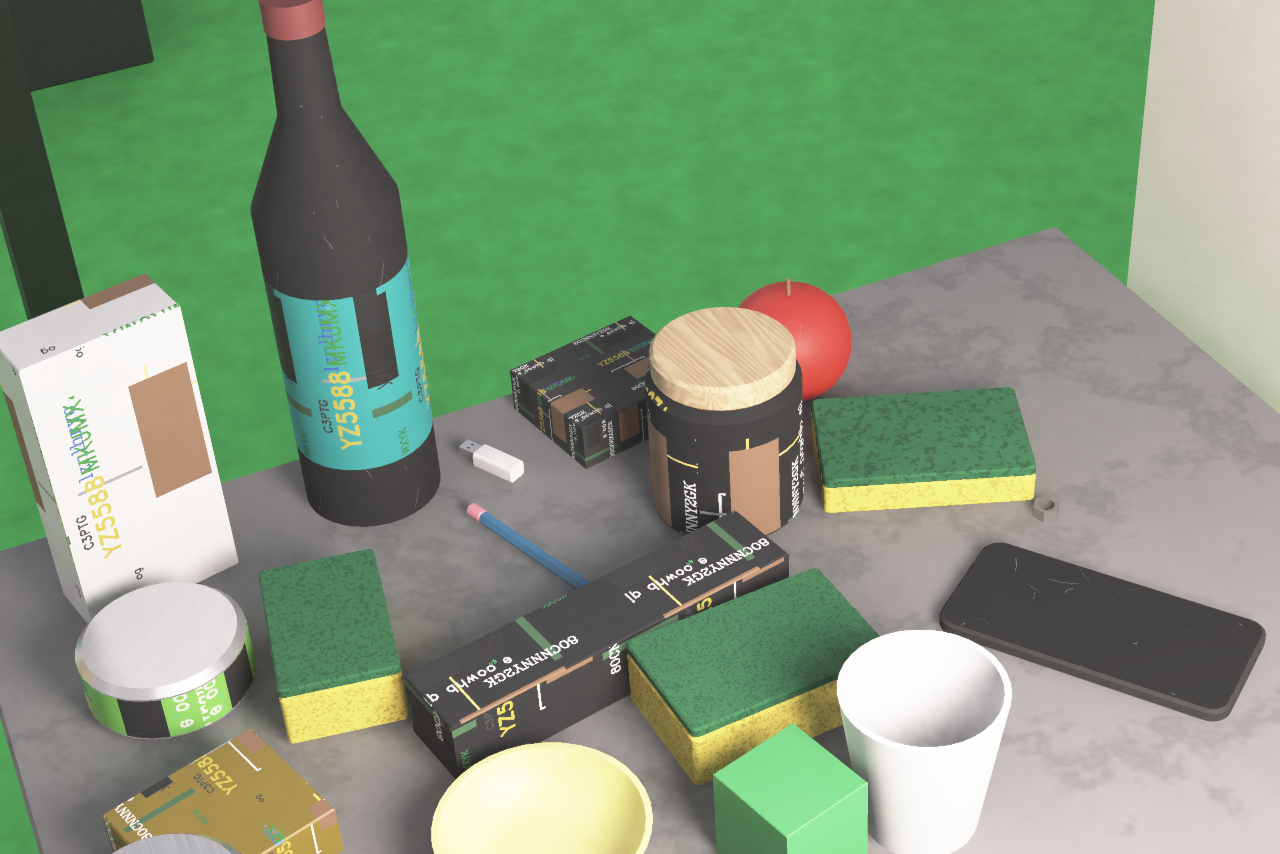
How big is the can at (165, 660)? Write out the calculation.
Physical size ≈ 8.3 cm
Edge pixels: (82, 685), (249, 635)
Size in the image = √((249 − 82)² + (685 − 635)²) = 174 px
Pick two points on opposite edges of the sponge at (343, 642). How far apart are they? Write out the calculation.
Physical size ≈ 5.9 cm
Edge pixels: (272, 658), (392, 632)
Size in the image = √((392 − 272)² + (658 − 632)²) = 123 px
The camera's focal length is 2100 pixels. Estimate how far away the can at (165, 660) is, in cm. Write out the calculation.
Distance from the camera = focal length × physical size ÷ size in the image = 2100 × 8.3 ÷ 174 = 100.2 cm
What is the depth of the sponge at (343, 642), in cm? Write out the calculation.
Distance from the camera = focal length × physical size ÷ size in the image = 2100 × 5.9 ÷ 123 = 100.7 cm
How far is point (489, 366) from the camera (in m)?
2.71
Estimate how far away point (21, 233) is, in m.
2.27
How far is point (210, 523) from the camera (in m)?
1.11
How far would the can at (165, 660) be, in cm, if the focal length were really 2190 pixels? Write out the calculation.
Distance from the camera = focal length × physical size ÷ size in the image = 2190 × 8.3 ÷ 174 = 104.5 cm
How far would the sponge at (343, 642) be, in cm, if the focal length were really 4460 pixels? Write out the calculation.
Distance from the camera = focal length × physical size ÷ size in the image = 4460 × 5.9 ÷ 123 = 213.9 cm
